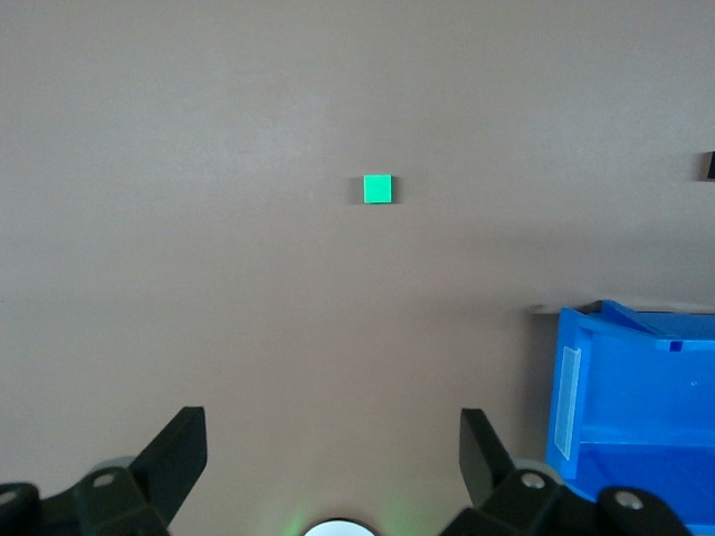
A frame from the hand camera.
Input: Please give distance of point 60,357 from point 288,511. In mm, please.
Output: approximately 440 millimetres
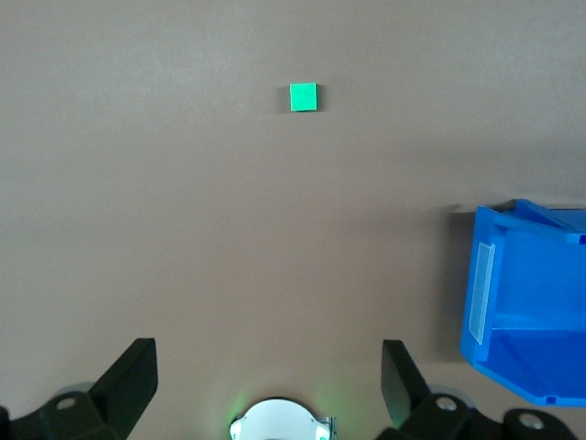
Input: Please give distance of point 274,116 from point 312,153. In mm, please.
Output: approximately 77 millimetres
